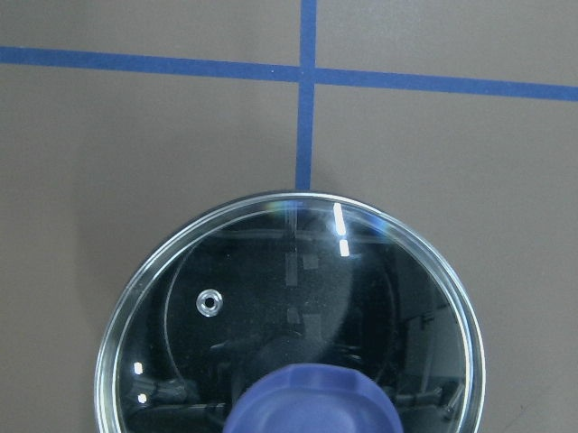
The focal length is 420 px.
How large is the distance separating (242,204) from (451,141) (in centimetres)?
15.6

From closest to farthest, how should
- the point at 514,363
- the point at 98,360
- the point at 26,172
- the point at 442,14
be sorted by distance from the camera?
the point at 98,360 → the point at 26,172 → the point at 442,14 → the point at 514,363

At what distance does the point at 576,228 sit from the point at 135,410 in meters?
0.310

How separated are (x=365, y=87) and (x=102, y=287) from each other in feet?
0.689

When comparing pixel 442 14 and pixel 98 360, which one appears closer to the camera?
pixel 98 360

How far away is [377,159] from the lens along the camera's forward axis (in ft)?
0.903

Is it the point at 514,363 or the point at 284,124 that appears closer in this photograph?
the point at 284,124

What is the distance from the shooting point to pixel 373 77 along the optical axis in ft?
0.890

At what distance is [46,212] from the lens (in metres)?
0.256

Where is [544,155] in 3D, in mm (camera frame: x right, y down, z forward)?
(175, -43, 288)

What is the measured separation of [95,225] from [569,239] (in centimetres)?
31.9

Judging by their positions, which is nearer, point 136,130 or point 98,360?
point 98,360

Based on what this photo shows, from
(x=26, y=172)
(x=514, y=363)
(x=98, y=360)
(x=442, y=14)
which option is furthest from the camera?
(x=514, y=363)

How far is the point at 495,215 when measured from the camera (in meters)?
0.287

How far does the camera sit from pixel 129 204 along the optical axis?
0.261 metres

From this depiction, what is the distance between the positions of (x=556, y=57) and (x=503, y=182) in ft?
0.304

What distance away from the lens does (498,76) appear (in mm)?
280

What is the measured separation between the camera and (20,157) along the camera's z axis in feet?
0.827

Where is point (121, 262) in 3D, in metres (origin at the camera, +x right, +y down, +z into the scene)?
(-0.105, 0.027, 0.263)

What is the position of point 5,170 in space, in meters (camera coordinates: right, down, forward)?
(-0.171, -0.029, 0.252)

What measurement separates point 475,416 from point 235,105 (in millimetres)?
217

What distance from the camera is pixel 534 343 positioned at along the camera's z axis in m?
0.297

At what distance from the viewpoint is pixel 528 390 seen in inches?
11.78
